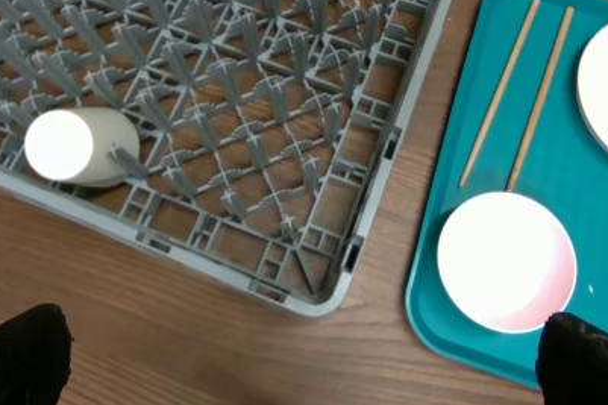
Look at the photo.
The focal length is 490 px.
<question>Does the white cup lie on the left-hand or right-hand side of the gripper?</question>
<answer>I'm going with left.</answer>
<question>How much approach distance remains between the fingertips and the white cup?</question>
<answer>0.289 m from the fingertips.</answer>
